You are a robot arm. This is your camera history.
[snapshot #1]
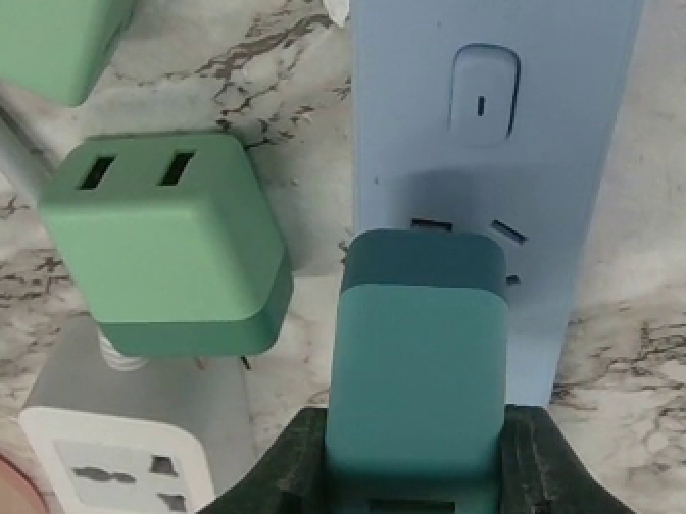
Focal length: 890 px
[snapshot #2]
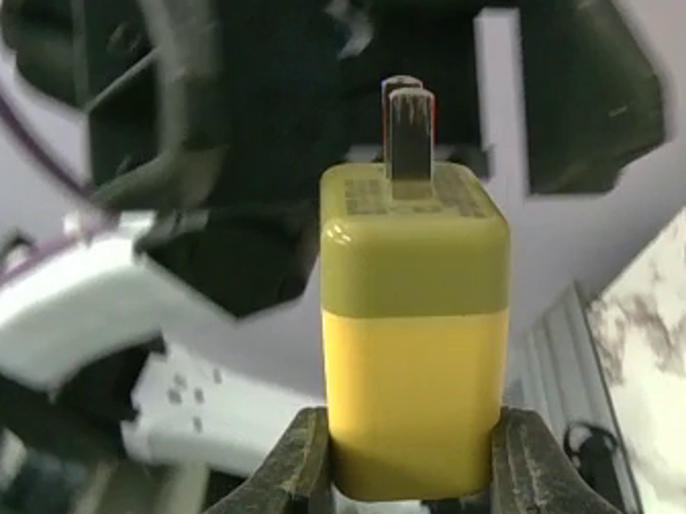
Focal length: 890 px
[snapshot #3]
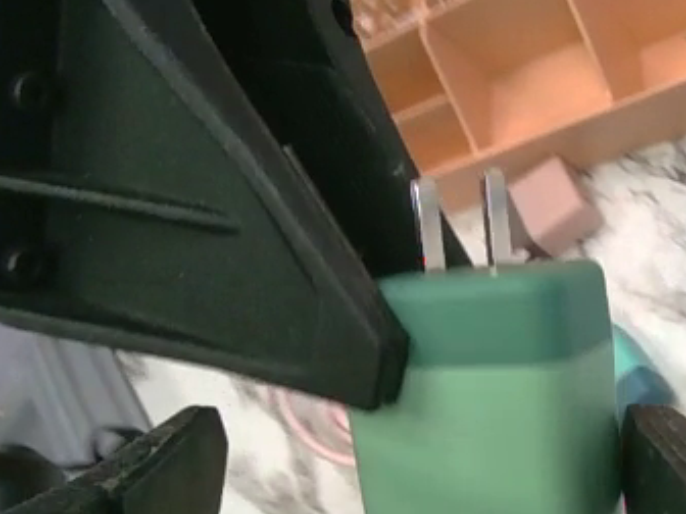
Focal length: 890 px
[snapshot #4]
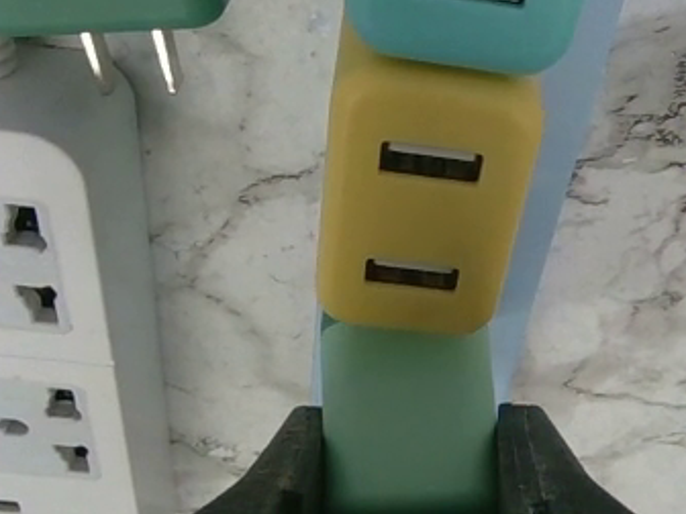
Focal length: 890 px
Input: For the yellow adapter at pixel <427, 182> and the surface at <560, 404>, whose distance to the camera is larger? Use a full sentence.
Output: Seen from the camera, of the yellow adapter at pixel <427, 182> and the surface at <560, 404> the further one is the surface at <560, 404>.
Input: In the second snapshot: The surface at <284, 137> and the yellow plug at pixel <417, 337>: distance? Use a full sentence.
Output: From the surface at <284, 137> to the yellow plug at pixel <417, 337> it is 0.112 m.
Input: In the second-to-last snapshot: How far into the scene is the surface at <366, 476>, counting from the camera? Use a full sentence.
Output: From where the picture was taken, the surface at <366, 476> is about 0.141 m away.
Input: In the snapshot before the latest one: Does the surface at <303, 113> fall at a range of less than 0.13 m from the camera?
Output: No
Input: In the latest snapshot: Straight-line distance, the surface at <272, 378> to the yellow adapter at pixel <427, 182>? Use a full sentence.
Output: The real-world distance between the surface at <272, 378> and the yellow adapter at pixel <427, 182> is approximately 0.140 m.
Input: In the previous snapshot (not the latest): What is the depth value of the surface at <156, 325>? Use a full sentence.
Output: Looking through the camera, the surface at <156, 325> is about 0.153 m away.
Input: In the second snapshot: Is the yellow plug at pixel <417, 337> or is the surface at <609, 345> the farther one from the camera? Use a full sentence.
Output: Of the yellow plug at pixel <417, 337> and the surface at <609, 345>, the more distant from the viewpoint is the surface at <609, 345>.
